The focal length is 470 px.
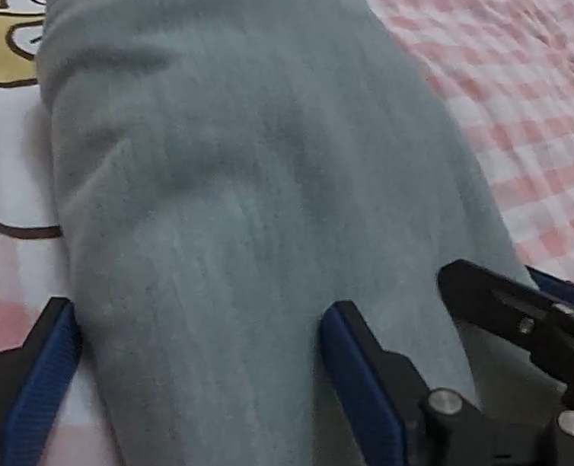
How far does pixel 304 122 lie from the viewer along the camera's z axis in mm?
131

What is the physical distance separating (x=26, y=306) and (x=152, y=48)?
8.0 cm

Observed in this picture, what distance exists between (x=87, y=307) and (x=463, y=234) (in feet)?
0.427

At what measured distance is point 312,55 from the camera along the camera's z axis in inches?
5.57

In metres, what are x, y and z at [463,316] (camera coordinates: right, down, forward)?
(0.061, 0.029, 0.150)

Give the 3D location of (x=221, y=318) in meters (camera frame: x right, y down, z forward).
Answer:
(-0.015, 0.020, 0.105)

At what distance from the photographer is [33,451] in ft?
0.247

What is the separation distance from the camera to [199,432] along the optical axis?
96 mm

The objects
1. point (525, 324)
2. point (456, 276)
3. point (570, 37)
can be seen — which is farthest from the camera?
point (570, 37)

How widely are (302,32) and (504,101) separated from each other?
19.0 cm

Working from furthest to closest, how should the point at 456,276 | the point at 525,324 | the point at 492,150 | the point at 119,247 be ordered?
the point at 492,150 → the point at 456,276 → the point at 525,324 → the point at 119,247

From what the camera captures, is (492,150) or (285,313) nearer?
(285,313)

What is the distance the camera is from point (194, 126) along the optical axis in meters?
0.114

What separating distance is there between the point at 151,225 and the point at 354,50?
95mm

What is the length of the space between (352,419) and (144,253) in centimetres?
6.1

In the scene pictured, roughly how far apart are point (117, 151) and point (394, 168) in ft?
0.289

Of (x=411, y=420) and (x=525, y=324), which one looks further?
(x=525, y=324)

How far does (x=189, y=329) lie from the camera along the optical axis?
3.99 inches

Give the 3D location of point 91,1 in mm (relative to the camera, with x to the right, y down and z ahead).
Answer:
(-57, -70, 120)

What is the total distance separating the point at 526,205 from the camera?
234 mm

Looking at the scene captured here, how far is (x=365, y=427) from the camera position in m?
0.090

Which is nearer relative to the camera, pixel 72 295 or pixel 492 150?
pixel 72 295

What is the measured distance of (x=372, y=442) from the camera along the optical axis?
0.280 feet
